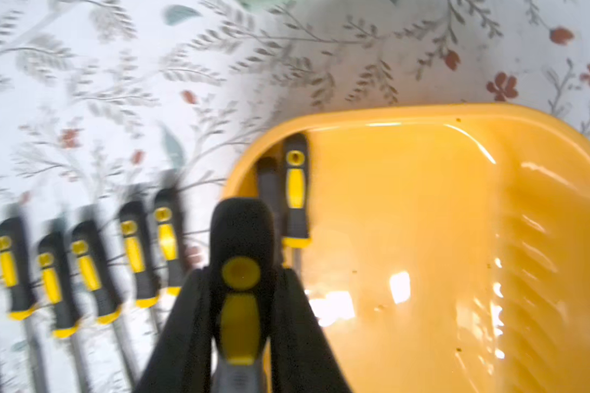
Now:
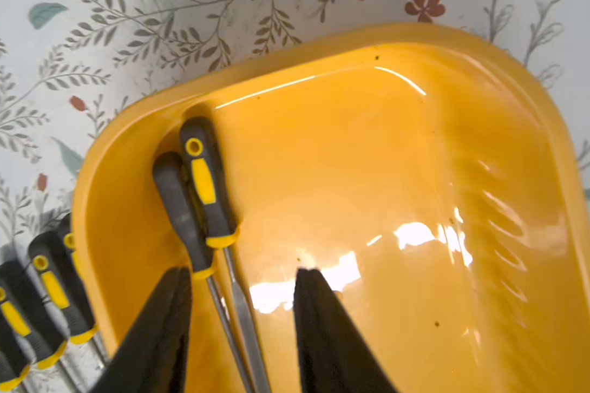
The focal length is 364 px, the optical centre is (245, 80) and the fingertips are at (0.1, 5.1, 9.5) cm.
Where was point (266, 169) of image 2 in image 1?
[344, 188]
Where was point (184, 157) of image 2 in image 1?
[282, 164]
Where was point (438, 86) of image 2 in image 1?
[505, 154]
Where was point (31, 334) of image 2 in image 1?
[99, 290]
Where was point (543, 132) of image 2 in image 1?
out of view
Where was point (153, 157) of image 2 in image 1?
[258, 159]
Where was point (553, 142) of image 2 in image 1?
out of view
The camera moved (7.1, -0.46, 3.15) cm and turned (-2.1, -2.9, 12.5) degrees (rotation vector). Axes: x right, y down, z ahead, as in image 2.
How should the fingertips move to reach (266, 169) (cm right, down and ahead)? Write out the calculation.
In image 1: (344, 188)
Lens distortion: small
With the camera's turn undone = (344, 188) rotated by (2.1, 2.9, -12.5) degrees = (383, 149)
Parallax in x = 383 - 266 = 117 px
Pixels from centre = 383 - 245 = 138 px
Depth = (focal length * move right - pixels from centre * move ahead) / parallax = (364 * 7.1 - 138 * 3.15) / 117 = (2584.4 - 434.7) / 117 = 2149.7 / 117 = 18.4 cm
Right of the camera: about 1.1 cm
Down from the camera: about 4.2 cm
From the fingertips = (right, down, depth) - fingertips = (1.1, 4.2, 18.4) - (0.1, 5.1, 9.5) = (1.0, -0.9, 8.9) cm
Between the fingers? no
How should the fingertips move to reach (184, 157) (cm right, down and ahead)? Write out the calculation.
In image 1: (282, 164)
Lens distortion: small
With the camera's turn undone = (282, 164) rotated by (2.1, 2.9, -12.5) degrees = (316, 139)
Parallax in x = 316 - 184 = 132 px
Pixels from centre = 316 - 245 = 71 px
Depth = (focal length * move right - pixels from centre * move ahead) / parallax = (364 * 7.1 - 71 * 3.15) / 132 = (2584.4 - 223.65) / 132 = 2360.75 / 132 = 17.9 cm
Right of the camera: about -3.0 cm
Down from the camera: about 3.5 cm
From the fingertips = (right, down, depth) - fingertips = (-3.0, 3.5, 17.9) - (0.1, 5.1, 9.5) = (-3.1, -1.6, 8.4) cm
Between the fingers? no
